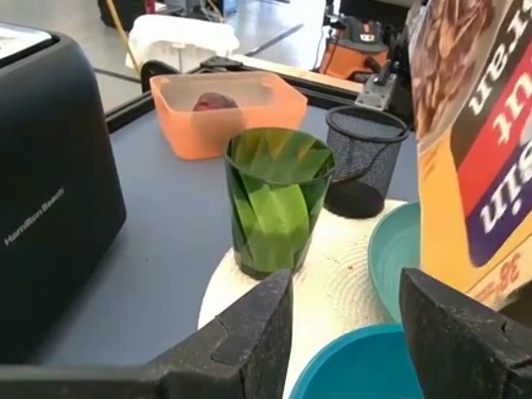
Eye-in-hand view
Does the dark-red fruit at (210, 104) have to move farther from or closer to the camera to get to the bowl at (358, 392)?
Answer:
closer
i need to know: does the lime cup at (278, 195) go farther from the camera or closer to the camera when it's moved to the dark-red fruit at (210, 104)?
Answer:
farther
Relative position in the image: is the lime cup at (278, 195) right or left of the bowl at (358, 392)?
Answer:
left
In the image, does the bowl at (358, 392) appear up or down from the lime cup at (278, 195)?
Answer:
down
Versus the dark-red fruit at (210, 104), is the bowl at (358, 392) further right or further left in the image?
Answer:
right
